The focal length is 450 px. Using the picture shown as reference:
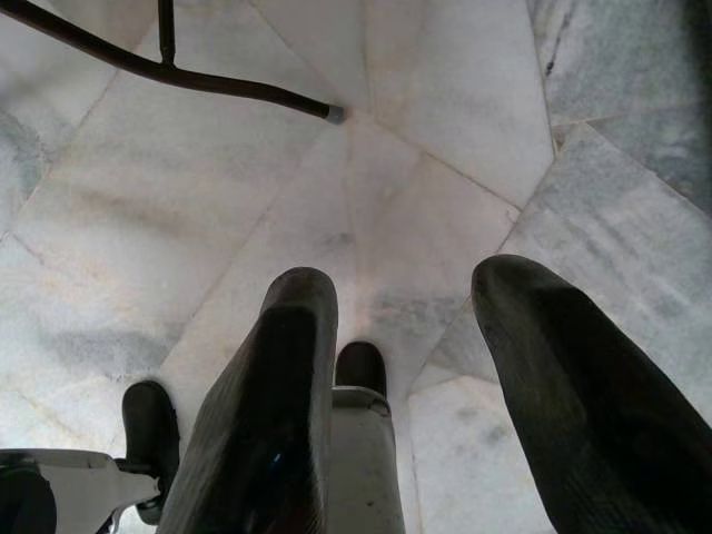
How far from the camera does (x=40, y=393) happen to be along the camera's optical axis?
67.4cm

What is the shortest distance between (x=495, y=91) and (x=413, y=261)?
284 millimetres

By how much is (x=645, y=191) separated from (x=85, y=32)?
746 mm

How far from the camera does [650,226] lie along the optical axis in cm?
64.8

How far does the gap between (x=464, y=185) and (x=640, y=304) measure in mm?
304

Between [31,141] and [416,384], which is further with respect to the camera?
[31,141]

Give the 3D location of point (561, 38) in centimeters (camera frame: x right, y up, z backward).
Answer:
(30.8, 33.8, -67.4)

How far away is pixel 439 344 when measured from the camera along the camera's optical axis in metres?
0.642

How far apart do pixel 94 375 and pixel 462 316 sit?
55.1 cm

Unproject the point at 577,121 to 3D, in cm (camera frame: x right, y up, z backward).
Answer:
(32.7, 20.9, -66.3)

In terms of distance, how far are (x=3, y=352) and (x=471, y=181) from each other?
2.461 feet

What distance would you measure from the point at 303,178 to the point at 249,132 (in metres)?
0.109

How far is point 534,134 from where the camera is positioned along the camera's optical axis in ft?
2.177

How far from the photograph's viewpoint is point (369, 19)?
68.5cm

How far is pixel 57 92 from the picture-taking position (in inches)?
27.78

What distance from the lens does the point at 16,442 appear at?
668 millimetres

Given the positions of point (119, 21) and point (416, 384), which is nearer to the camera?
point (416, 384)

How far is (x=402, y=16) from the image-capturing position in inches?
26.92

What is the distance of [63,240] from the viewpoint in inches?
27.06

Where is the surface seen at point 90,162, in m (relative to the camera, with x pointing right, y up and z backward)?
(-0.413, 0.155, -0.693)
